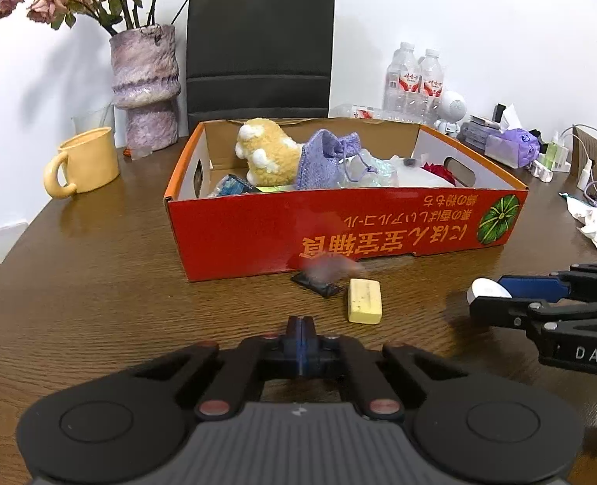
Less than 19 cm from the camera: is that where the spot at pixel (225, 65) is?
nope
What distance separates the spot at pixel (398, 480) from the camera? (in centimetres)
3.5 cm
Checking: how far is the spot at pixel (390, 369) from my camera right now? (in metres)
0.084 m
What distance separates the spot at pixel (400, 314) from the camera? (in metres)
0.190 m
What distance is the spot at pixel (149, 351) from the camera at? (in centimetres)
15.7 cm
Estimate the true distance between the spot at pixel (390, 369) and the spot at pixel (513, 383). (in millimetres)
40 mm
